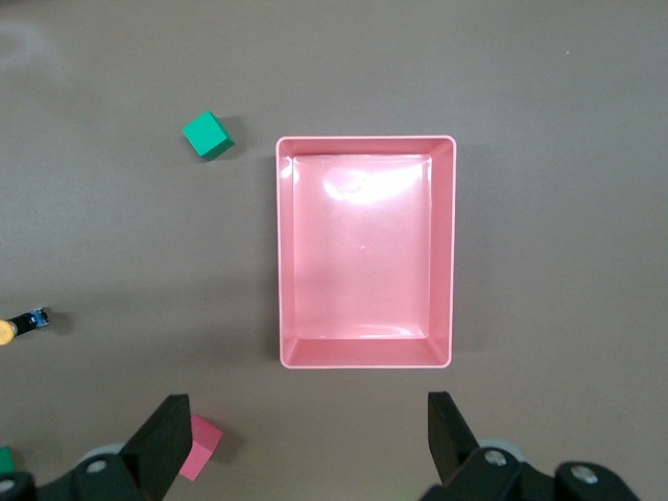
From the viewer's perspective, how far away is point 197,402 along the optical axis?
0.682 metres

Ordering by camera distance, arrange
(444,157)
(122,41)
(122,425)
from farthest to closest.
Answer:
(122,425)
(122,41)
(444,157)

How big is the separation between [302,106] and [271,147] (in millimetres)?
78

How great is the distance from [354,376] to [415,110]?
1.440 ft

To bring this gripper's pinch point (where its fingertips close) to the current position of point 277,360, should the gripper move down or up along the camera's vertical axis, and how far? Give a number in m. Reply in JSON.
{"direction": "down", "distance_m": 0.121}

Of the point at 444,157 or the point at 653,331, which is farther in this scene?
the point at 653,331

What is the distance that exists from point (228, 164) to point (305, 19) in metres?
0.250

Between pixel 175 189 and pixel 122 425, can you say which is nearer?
pixel 175 189

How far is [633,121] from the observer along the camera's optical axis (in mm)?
618

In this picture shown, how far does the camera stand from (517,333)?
2.159 ft

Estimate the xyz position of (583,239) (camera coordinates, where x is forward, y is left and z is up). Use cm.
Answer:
(63.9, -39.4, 2.0)

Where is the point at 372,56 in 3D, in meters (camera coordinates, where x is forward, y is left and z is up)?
(0.615, -0.054, 0.299)

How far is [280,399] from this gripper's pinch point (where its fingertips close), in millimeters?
555

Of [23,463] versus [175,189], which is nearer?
[175,189]

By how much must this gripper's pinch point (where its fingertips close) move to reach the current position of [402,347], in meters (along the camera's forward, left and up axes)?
(0.468, -0.114, -0.089)

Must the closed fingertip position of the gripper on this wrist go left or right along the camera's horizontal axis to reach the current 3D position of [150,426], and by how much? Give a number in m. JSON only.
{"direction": "left", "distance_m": 0.047}

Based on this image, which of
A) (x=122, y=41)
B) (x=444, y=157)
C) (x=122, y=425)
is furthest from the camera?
(x=122, y=425)

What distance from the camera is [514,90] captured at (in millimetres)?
616

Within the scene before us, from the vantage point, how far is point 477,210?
0.637 meters

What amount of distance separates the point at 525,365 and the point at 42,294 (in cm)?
81.1

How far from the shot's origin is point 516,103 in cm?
61.8

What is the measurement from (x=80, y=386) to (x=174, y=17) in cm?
62.4

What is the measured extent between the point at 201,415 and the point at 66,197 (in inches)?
16.68

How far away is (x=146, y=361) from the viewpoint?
67.6cm

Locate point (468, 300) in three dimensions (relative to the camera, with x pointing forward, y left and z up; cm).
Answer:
(65.4, -21.3, -7.8)

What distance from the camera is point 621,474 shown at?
26.83 inches

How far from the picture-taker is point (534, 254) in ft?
2.110
